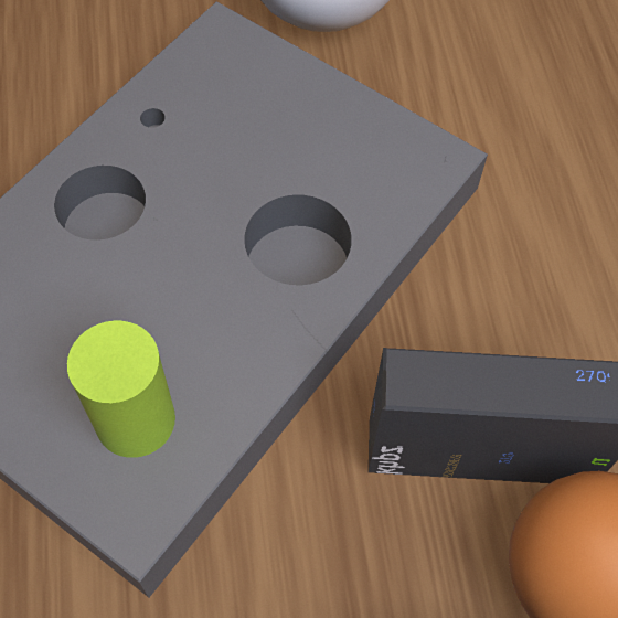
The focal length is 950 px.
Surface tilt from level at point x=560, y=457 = 90 degrees
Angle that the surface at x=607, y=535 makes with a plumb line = 81 degrees
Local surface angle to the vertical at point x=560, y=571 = 43 degrees
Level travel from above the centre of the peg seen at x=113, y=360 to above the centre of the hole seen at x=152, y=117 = 0.100m
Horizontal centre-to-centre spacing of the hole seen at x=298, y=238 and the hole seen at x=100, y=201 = 0.059m
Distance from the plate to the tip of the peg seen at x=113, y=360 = 0.035m
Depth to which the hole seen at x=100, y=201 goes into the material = 0.014m
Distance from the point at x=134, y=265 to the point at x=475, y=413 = 0.107m
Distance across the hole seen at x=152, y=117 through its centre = 0.008m
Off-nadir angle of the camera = 29 degrees
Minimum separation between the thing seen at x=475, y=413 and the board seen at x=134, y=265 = 0.017m
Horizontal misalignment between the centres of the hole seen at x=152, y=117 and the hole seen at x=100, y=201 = 0.034m
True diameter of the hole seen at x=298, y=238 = 0.031m
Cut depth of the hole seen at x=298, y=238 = 0.017m
